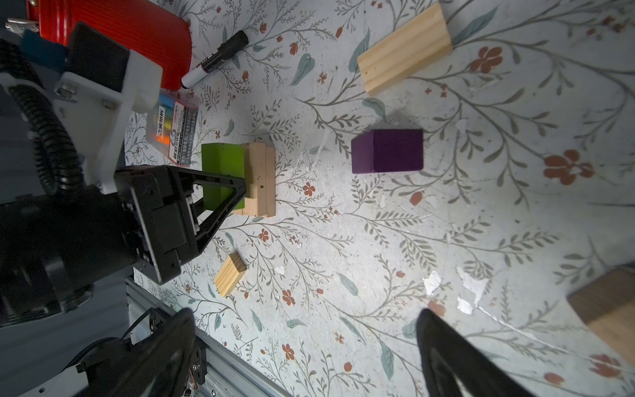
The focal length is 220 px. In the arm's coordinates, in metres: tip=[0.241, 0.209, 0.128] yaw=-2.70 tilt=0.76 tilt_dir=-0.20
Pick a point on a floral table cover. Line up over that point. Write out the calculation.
Floral table cover: at (475, 237)
Spot straight below the gripper: (387, 251)
Error right in the image ≈ 0.059 m
Error up in the image ≈ 0.020 m
Image right, in the arm's axes = (cos(yaw), sin(yaw)) = (cos(-2.70), sin(-2.70)) = (-0.904, -0.427)
Image up, in the arm's axes = (-sin(yaw), cos(yaw)) = (0.427, -0.904)
Move = error right × image right + error up × image up = 0.059 × (-0.904, -0.427) + 0.020 × (0.427, -0.904) = (-0.045, -0.043) m
Goal = tip + move = (0.241, 0.209) + (-0.045, -0.043) = (0.196, 0.166) m
Distance to move = √((-0.045)² + (-0.043)²) = 0.062 m
Lined up before the move (within 0.02 m)? 0.062 ≥ 0.02, so no
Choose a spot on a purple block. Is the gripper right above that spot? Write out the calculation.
Purple block: at (384, 151)
Spot straight below the gripper: (387, 251)
Error right in the image ≈ 0.005 m
Error up in the image ≈ 0.077 m
Image right, in the arm's axes = (cos(yaw), sin(yaw)) = (cos(-2.70), sin(-2.70)) = (-0.904, -0.427)
Image up, in the arm's axes = (-sin(yaw), cos(yaw)) = (0.427, -0.904)
Move = error right × image right + error up × image up = 0.005 × (-0.904, -0.427) + 0.077 × (0.427, -0.904) = (0.028, -0.072) m
Goal = tip + move = (0.241, 0.209) + (0.028, -0.072) = (0.269, 0.137) m
Distance to move = √(0.028² + (-0.072)²) = 0.077 m
Lined up (within 0.02 m)? 0.077 ≥ 0.02, so no
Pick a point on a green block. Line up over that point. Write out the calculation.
Green block: at (221, 156)
Spot straight below the gripper: (387, 251)
Error right in the image ≈ -0.133 m
Error up in the image ≈ 0.079 m
Image right, in the arm's axes = (cos(yaw), sin(yaw)) = (cos(-2.70), sin(-2.70)) = (-0.904, -0.427)
Image up, in the arm's axes = (-sin(yaw), cos(yaw)) = (0.427, -0.904)
Move = error right × image right + error up × image up = -0.133 × (-0.904, -0.427) + 0.079 × (0.427, -0.904) = (0.154, -0.015) m
Goal = tip + move = (0.241, 0.209) + (0.154, -0.015) = (0.395, 0.194) m
Distance to move = √(0.154² + (-0.015)²) = 0.155 m
Lined up before the move (within 0.02 m)? 0.155 ≥ 0.02, so no
